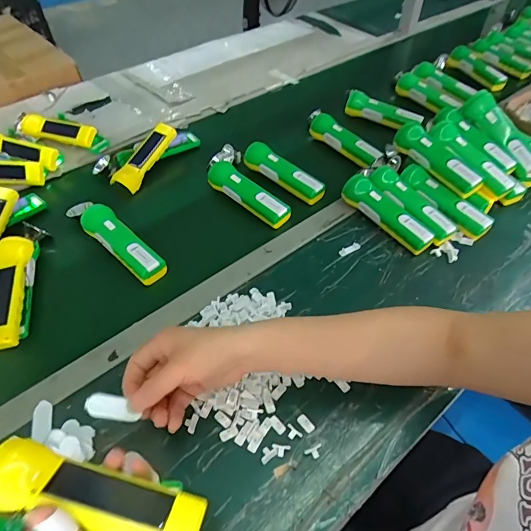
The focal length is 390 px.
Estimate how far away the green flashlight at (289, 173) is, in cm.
70.8
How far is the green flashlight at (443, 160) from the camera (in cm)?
66.5
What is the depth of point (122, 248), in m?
0.591
